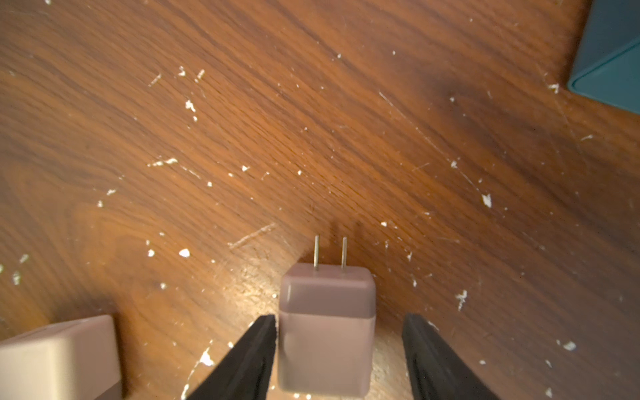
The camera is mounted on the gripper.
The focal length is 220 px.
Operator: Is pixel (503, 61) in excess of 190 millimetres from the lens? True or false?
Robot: false
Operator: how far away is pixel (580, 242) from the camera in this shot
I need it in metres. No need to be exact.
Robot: 0.12 metres
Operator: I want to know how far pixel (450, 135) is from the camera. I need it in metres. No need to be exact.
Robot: 0.12 metres
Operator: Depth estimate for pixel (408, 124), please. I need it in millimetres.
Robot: 124 millimetres
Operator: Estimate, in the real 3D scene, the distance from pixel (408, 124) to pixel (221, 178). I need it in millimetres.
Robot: 106 millimetres
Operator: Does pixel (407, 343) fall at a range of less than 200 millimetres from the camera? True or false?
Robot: true
